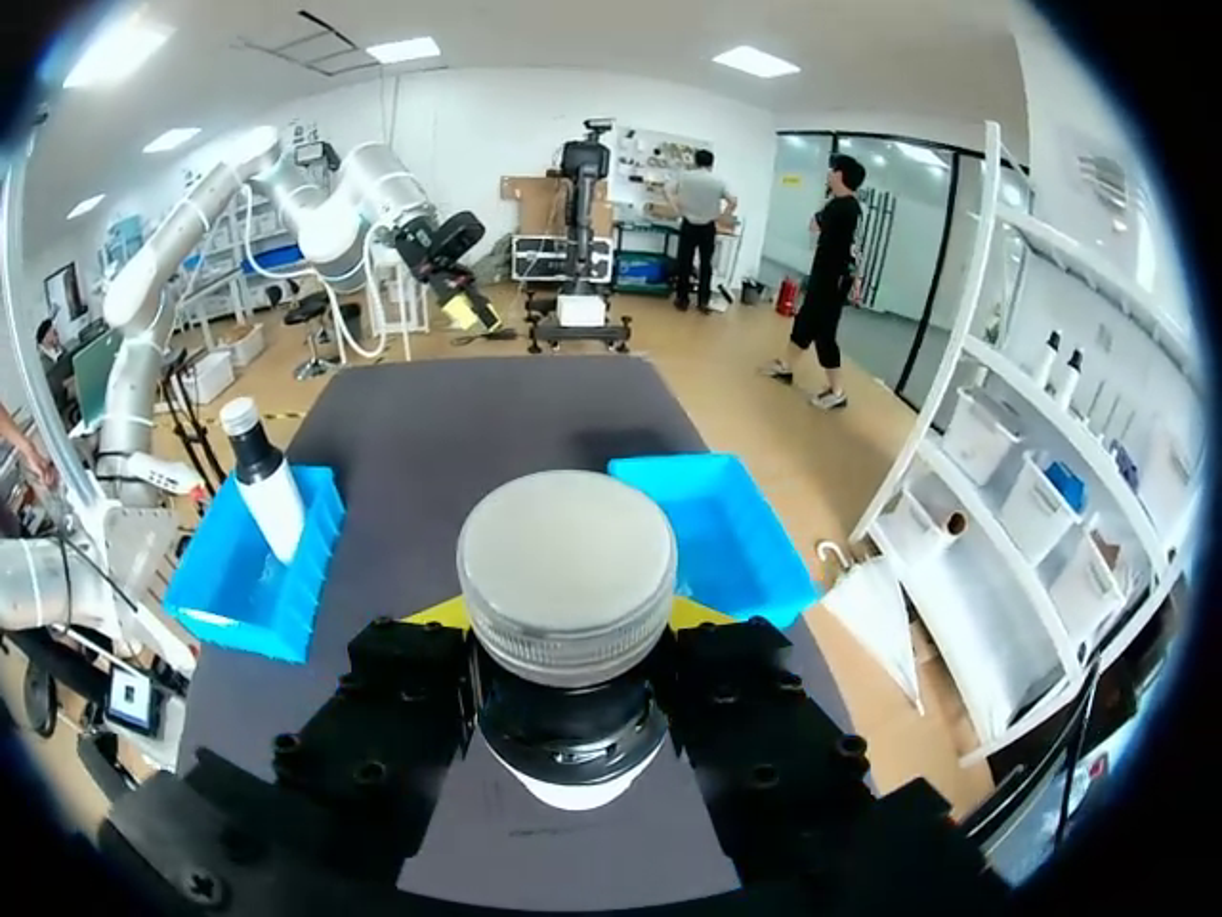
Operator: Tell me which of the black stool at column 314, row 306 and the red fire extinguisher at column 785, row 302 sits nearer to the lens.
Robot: The black stool is in front.
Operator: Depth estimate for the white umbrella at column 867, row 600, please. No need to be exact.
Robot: 1.10 meters or so.
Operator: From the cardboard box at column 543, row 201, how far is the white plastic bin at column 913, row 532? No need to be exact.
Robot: It comes to 3.87 meters.
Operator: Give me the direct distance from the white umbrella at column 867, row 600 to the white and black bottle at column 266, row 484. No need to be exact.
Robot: I get 1.60 meters.
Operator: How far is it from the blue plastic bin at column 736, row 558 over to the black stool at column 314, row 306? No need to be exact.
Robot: My estimate is 2.73 meters.
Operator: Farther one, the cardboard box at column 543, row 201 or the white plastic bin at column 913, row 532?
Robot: The more distant is the cardboard box.
